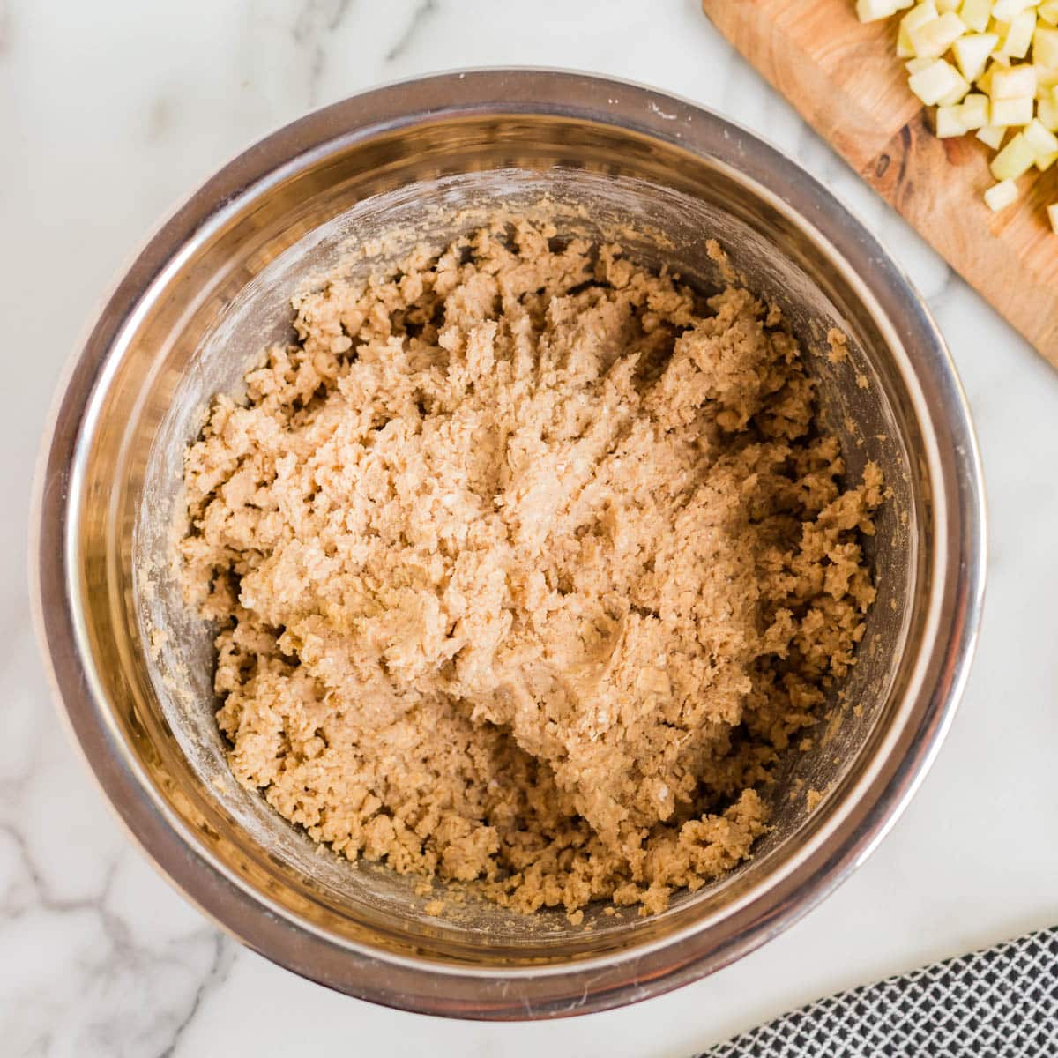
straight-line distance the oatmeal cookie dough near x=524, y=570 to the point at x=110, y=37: 23.2 centimetres
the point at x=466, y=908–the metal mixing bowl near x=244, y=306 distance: 18.3 centimetres
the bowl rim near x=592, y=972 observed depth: 39.1 centimetres
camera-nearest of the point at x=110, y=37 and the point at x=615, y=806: the point at x=615, y=806
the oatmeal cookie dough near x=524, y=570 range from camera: 43.4 centimetres
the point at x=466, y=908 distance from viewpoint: 44.2 centimetres
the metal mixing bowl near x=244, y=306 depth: 44.1 centimetres
